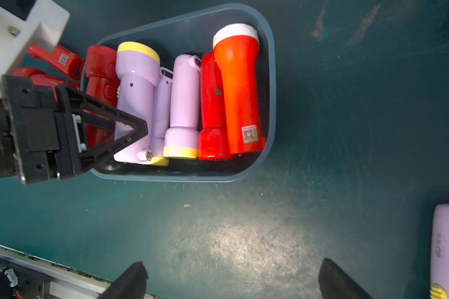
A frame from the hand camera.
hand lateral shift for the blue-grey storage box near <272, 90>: Right 41 mm
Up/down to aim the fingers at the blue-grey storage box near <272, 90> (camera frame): Up
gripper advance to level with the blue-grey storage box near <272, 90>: 125 mm
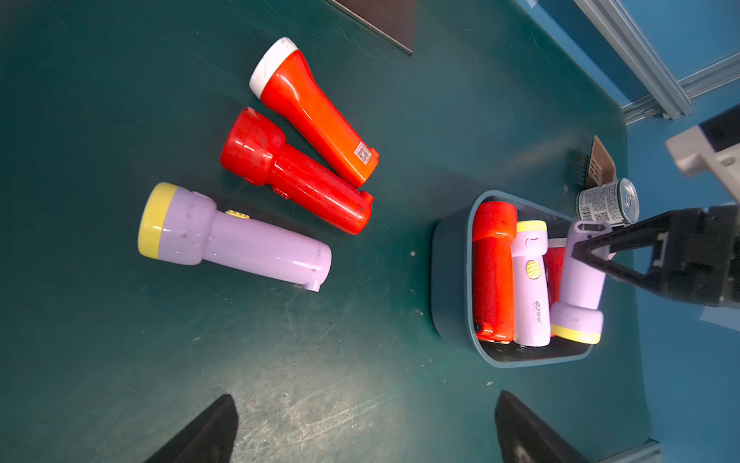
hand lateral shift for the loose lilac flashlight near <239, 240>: Left 84 mm
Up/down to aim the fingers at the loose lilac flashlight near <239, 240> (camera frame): Up
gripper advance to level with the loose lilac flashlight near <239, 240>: 93 mm
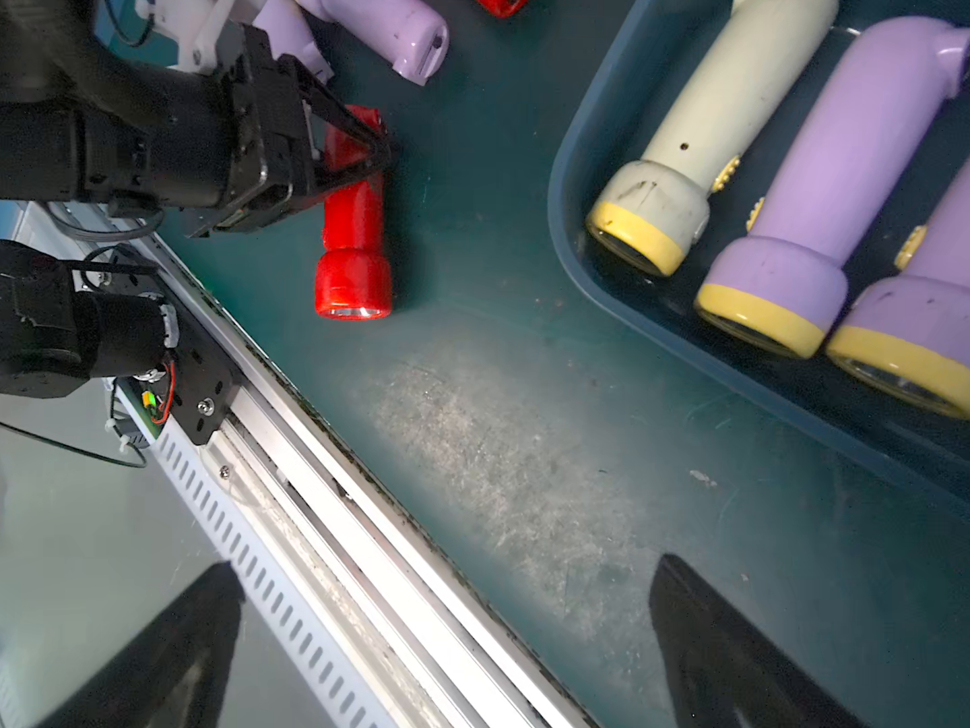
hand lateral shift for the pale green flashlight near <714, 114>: Right 119 mm
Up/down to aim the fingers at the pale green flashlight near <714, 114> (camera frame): Up
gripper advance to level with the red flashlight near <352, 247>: 205 mm
